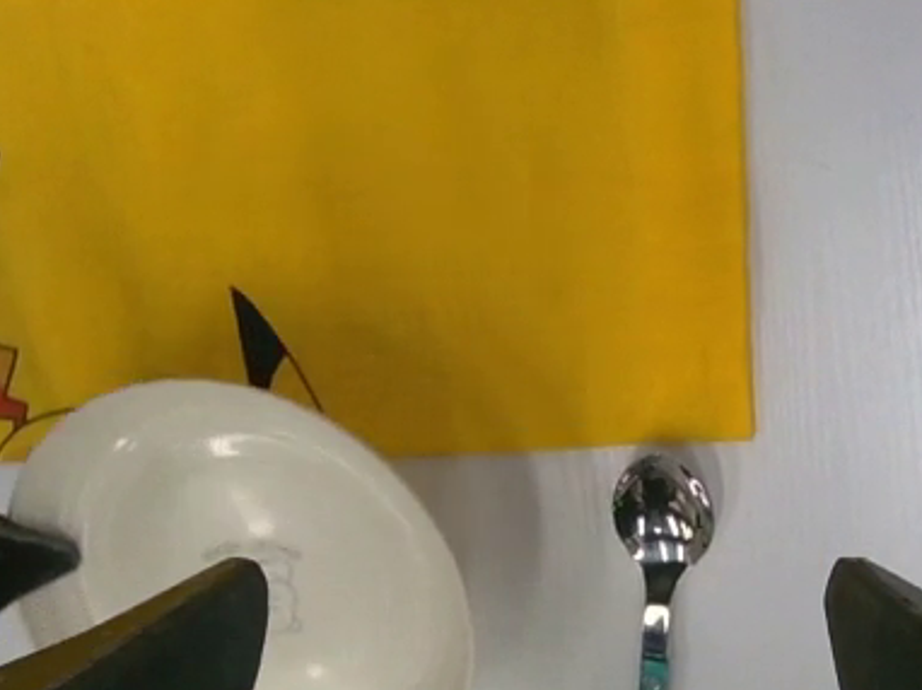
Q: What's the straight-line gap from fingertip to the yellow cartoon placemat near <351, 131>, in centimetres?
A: 27.9 centimetres
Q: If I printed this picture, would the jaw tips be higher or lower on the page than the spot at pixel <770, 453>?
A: lower
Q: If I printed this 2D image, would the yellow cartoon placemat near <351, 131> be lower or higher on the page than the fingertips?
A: higher
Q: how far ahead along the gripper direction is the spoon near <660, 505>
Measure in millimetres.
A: 135 millimetres
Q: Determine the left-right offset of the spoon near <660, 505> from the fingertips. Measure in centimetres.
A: 4.0 centimetres right
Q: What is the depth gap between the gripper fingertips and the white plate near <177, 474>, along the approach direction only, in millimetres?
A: 169 millimetres
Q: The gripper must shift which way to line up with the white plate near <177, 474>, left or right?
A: left
